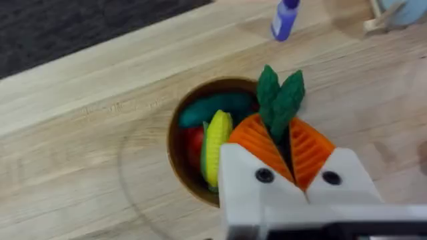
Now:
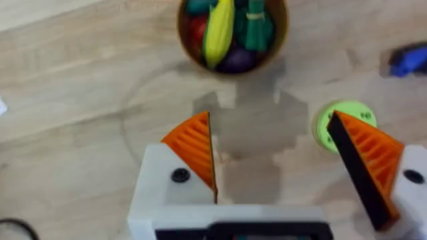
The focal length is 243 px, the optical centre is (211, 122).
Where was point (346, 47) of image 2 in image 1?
[373, 139]
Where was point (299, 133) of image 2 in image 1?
out of view
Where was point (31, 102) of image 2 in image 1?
[9, 220]
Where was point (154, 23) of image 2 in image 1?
[148, 123]
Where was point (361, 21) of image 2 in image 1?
[386, 108]
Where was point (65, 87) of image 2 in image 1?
[48, 200]
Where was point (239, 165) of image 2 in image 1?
out of view
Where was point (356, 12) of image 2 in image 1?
[378, 99]
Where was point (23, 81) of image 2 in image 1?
[3, 195]
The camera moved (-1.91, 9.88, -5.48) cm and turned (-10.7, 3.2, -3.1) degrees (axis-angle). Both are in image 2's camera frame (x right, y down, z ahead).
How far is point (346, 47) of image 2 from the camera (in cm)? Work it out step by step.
Same point in image 1: (373, 139)
Lens distortion: small
With the camera's turn undone = (373, 139) rotated by (10.7, -3.2, 3.1) degrees = (354, 102)
Disparity in y = 102 - 47 = 55 px
Pixels from centre = 102 - 122 = -20 px
Depth = (focal length × move down - pixels from centre × move ahead) / disparity = (243 × 9.88 - (-20) × (-5.48)) / 55 = (2400.84 - 109.6) / 55 = 2291.24 / 55 = 41.7 cm
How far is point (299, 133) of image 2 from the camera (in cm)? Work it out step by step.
Same point in image 1: out of view, so can't triangulate
Depth ≈ 41.2 cm
